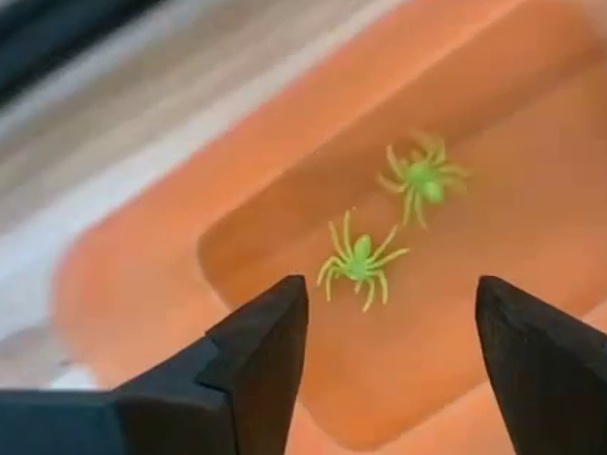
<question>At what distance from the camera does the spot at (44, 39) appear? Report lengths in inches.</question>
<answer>6.2 in</answer>
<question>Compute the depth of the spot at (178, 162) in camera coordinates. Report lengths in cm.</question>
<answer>16.9 cm</answer>
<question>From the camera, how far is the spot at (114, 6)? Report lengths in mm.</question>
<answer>155 mm</answer>
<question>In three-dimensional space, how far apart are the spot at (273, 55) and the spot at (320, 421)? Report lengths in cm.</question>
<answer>13.4 cm</answer>
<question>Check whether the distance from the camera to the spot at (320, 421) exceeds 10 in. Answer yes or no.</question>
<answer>No</answer>
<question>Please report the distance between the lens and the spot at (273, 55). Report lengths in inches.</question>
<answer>6.3 in</answer>
